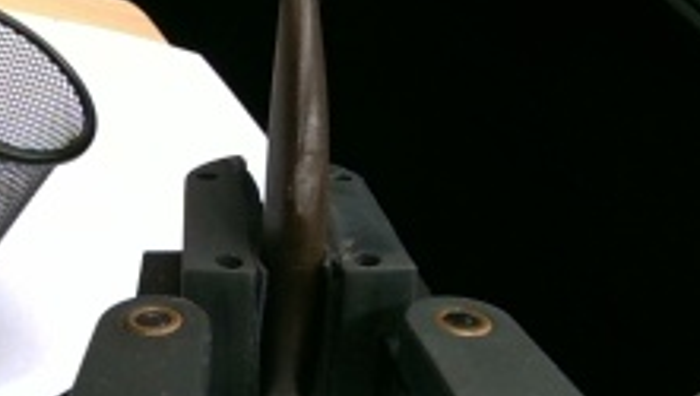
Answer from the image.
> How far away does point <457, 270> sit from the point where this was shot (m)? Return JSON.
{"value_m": 1.27}
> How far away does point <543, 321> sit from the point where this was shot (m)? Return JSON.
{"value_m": 1.21}
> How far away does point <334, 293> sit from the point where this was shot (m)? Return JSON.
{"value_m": 0.09}
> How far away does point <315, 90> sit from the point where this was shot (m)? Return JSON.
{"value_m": 0.09}
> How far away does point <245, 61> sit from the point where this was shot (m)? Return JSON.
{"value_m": 1.44}
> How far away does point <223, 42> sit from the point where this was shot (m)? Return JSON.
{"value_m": 1.46}
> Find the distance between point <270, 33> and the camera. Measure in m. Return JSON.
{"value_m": 1.41}
